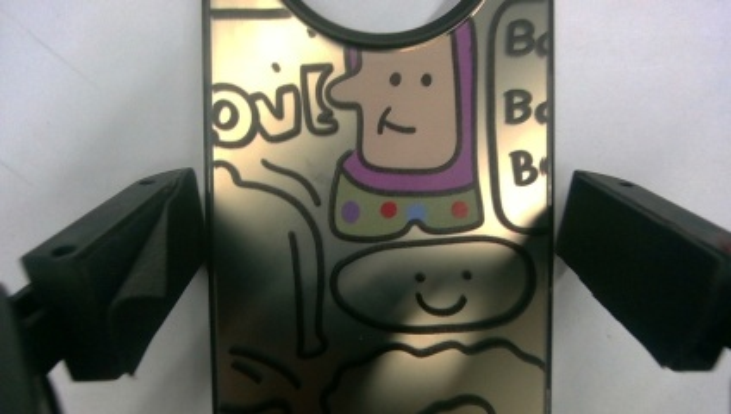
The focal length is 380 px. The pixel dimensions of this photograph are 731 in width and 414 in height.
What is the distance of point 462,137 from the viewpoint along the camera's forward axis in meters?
0.085

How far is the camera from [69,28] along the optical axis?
0.093 meters

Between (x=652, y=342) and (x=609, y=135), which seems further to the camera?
(x=609, y=135)

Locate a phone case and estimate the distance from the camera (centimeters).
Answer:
(380, 225), 8.5 centimeters

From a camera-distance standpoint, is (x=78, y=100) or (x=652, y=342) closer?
(x=652, y=342)

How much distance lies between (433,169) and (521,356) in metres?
0.049

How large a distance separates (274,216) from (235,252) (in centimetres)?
1.2

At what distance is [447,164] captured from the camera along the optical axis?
8.5cm

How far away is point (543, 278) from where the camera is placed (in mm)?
87

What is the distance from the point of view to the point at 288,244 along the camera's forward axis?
0.085m

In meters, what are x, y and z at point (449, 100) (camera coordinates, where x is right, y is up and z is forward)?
(0.019, 0.024, 0.085)

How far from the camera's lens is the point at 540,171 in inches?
3.39

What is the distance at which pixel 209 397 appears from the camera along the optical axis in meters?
0.098

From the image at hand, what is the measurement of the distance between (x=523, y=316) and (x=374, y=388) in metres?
0.039

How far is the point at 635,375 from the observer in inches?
3.98

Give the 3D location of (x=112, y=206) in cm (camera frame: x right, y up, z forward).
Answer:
(-4.5, 0.0, 6.6)

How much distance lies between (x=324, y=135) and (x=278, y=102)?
13mm
